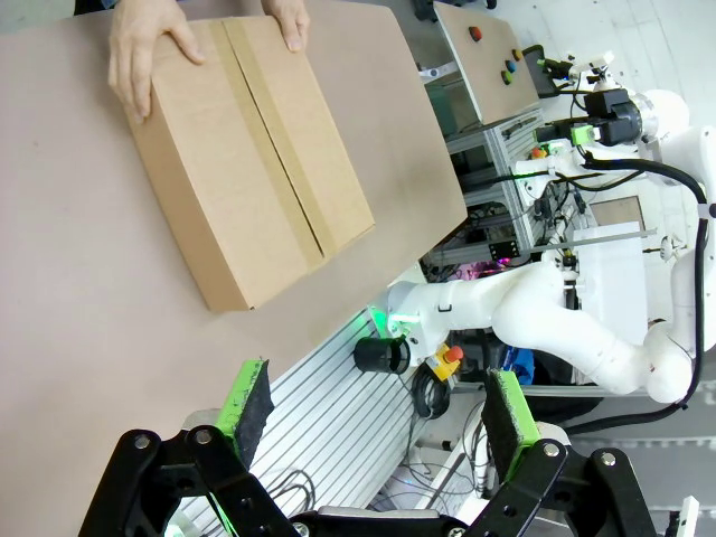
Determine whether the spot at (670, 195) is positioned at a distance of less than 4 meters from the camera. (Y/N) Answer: Y
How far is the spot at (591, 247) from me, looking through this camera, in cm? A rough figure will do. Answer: 179 centimeters
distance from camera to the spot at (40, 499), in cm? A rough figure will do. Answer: 31 centimeters
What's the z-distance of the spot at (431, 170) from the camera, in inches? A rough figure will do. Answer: 37 inches
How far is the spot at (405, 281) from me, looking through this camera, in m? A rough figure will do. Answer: 1.00 meters
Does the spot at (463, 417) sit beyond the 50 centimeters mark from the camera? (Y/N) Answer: Y
